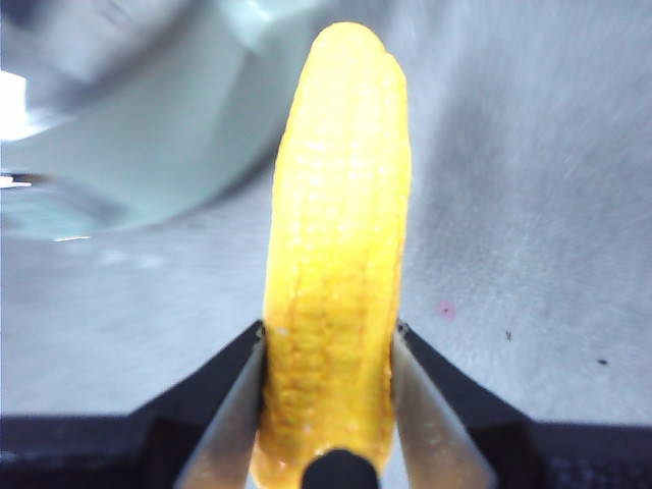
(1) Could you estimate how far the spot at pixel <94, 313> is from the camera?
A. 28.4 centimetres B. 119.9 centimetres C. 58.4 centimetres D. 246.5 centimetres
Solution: A
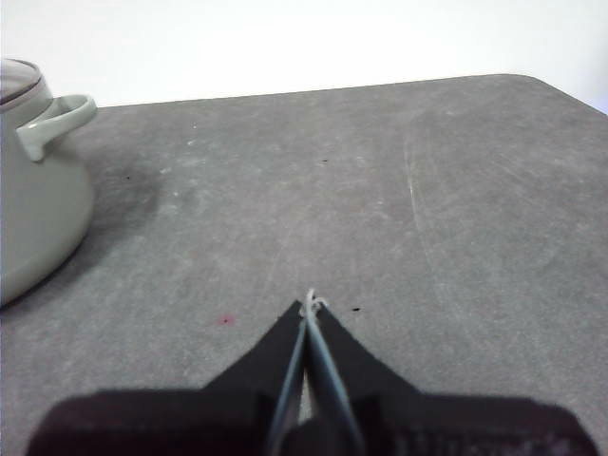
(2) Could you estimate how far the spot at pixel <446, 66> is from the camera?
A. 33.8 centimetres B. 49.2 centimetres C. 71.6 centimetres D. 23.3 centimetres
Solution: C
